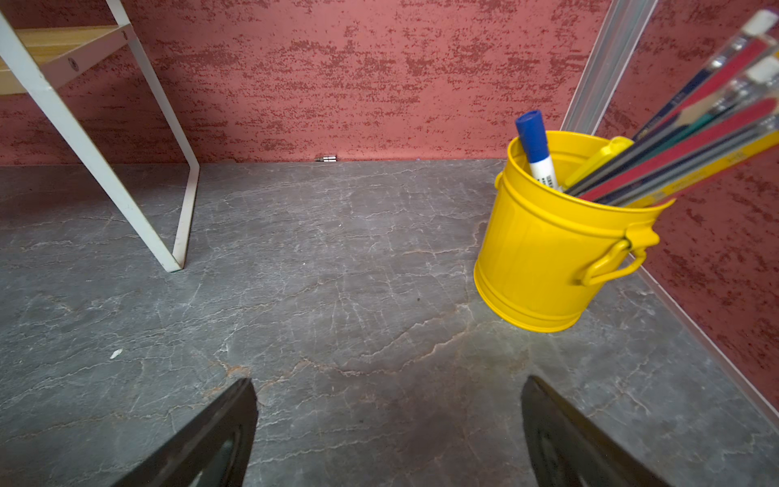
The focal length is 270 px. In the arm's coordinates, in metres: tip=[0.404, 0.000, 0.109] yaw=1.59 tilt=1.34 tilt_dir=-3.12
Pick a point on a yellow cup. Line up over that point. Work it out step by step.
Yellow cup: at (548, 253)
Going straight down, the gripper lands at: (389, 473)
Offset right in the image ≈ 0.104 m
Offset up in the image ≈ 0.089 m
Image right, in the arm's axes = (cos(yaw), sin(yaw)) = (cos(1.59), sin(1.59)) = (-0.019, 1.000)
Image up, in the arm's axes = (-sin(yaw), cos(yaw)) = (-1.000, -0.019)
Move = offset right · image right + offset up · image up = 0.104 · (-0.019, 1.000) + 0.089 · (-1.000, -0.019) = (-0.091, 0.102) m
Target = tip + move = (0.404, 0.000) + (-0.091, 0.102) = (0.313, 0.102) m
Length of the move = √((-0.091)² + 0.102²) = 0.137 m
Lined up to begin with (within 0.02 m)? 0.137 ≥ 0.02, so no
